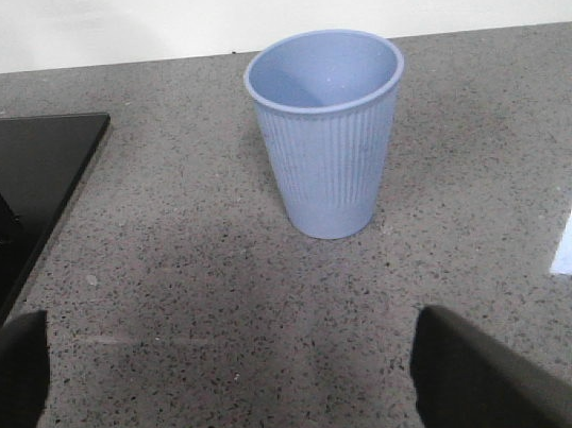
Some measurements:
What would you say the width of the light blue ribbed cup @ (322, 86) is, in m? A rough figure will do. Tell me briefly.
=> The physical width of the light blue ribbed cup @ (322, 86) comes out to 0.07 m.
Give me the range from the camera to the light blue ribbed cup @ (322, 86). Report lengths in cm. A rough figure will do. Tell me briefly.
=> The distance between the lens and the light blue ribbed cup @ (322, 86) is 31 cm.
